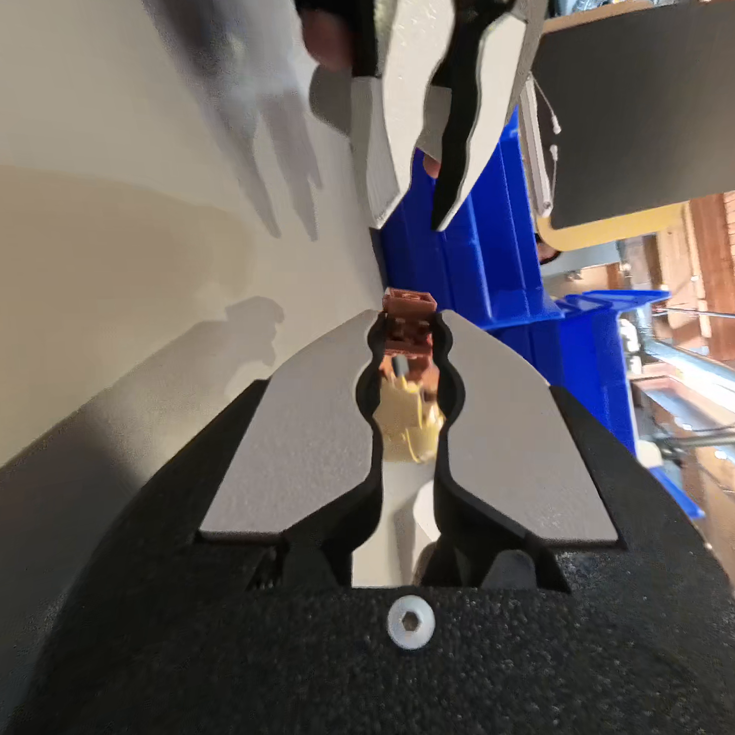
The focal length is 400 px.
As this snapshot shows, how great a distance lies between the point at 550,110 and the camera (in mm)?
563

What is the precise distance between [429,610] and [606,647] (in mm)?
21

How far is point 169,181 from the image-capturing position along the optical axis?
0.13 metres

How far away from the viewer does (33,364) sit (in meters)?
0.10

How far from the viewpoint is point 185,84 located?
0.480 feet

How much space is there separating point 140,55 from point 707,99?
0.82 meters

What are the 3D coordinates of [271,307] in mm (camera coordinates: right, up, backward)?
(-39, 26, -176)

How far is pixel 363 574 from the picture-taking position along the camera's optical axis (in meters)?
0.22

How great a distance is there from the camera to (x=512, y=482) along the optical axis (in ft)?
0.23

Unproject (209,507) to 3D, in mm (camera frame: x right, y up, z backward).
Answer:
(-25, -23, -72)

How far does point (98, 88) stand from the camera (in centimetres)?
11.6

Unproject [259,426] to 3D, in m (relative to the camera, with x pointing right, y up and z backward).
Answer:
(-0.021, -0.012, -0.086)

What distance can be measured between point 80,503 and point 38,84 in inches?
3.93

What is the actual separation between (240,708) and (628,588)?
5.2cm

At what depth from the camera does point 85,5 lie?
0.12m

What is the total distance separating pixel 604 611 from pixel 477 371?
54mm

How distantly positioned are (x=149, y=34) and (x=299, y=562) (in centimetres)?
16.7

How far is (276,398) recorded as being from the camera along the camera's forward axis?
93 mm
